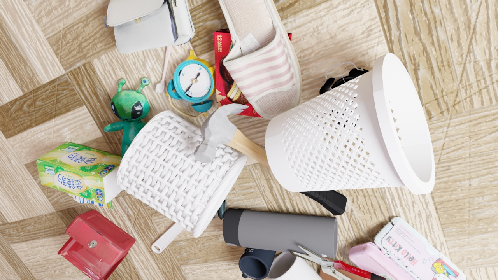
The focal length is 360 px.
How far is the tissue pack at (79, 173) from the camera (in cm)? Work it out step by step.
Endpoints: (36, 165), (121, 189)
Actual size ≈ 22.0 cm
Size in pixels = √((121 - 36)² + (189 - 165)²) = 88 px
Depth = focal length · actual size / size in pixels = 360 · 22.0 / 88 = 90.0 cm
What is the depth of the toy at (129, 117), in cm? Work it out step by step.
Endpoints: (143, 77), (123, 155)
Actual size ≈ 17.7 cm
Size in pixels = √((143 - 123)² + (155 - 77)²) = 81 px
Depth = focal length · actual size / size in pixels = 360 · 17.7 / 81 = 78.7 cm
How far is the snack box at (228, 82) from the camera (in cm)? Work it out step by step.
Endpoints: (214, 31), (245, 116)
Actual size ≈ 16.7 cm
Size in pixels = √((245 - 214)² + (116 - 31)²) = 90 px
Depth = focal length · actual size / size in pixels = 360 · 16.7 / 90 = 66.8 cm
